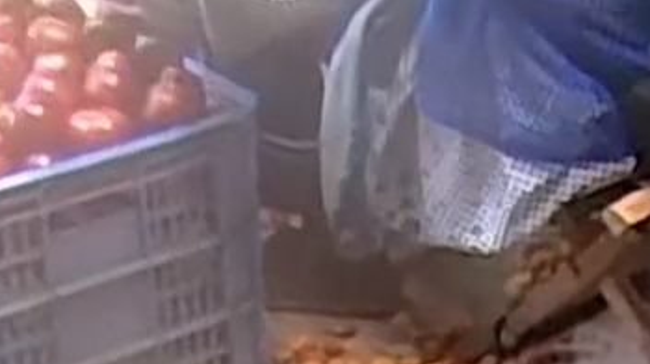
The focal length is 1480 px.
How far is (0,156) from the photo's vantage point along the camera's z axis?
128.7 cm

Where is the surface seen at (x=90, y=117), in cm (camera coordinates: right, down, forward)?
(-20.9, -5.7, 132.9)

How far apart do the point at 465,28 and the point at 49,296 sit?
442mm

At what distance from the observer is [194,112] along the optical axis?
1.377 metres

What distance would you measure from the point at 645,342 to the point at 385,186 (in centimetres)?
30.6

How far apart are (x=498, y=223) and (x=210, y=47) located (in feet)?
1.000

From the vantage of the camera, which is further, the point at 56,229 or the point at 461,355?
the point at 461,355

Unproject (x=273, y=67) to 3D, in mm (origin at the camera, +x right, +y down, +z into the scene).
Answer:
(-47, -105, 1377)

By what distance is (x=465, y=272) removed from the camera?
5.658ft

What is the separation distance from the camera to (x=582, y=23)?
127.2 centimetres

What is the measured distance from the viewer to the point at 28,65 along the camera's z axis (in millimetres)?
1368

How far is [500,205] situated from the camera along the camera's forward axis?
4.386 feet

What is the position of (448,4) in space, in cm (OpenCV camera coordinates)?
(10.9, -15.6, 131.8)

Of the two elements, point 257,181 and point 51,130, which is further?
point 257,181

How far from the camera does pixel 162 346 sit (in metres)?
1.459

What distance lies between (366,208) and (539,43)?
11.36 inches

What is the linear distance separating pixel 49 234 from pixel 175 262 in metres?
0.158

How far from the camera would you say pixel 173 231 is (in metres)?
1.416

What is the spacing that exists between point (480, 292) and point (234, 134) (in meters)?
0.445

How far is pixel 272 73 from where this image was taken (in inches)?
54.44

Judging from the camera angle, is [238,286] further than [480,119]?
Yes
